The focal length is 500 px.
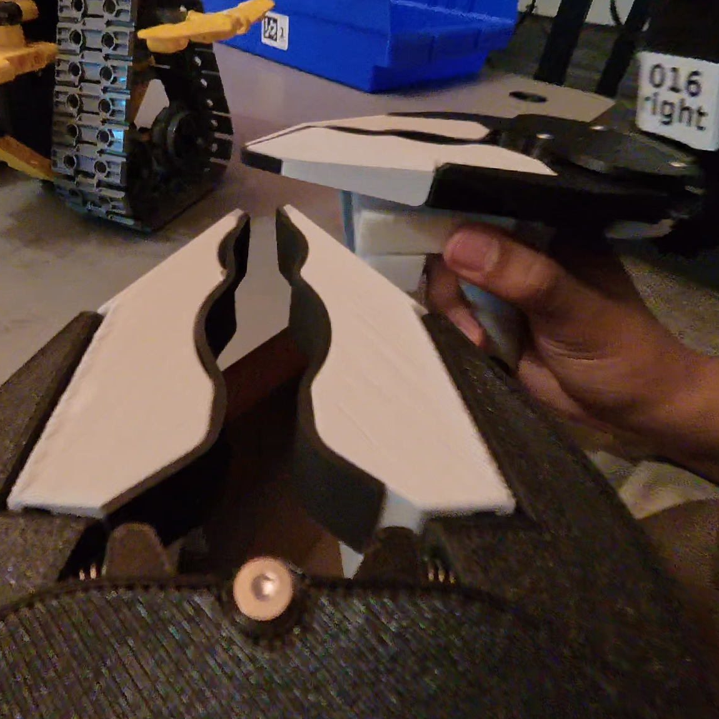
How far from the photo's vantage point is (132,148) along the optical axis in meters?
0.19

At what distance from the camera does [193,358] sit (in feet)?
0.27

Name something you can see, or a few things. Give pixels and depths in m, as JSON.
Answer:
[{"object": "blue bin", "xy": [360, 14], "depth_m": 0.382}]

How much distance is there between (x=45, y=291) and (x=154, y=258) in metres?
0.04

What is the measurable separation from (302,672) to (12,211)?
24.1 centimetres

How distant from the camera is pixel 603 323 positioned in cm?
19.7

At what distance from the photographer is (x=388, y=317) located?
0.10m

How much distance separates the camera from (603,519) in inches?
2.90

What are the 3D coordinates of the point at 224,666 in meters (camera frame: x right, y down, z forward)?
(-0.013, 0.027, 0.051)

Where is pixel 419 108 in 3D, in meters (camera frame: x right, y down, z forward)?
(0.049, -0.216, 0.411)

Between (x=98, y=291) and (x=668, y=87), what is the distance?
22.4 centimetres

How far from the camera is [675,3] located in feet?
0.56

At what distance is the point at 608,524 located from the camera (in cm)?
7.3

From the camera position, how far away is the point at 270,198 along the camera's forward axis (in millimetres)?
255

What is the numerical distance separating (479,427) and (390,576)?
0.090 ft
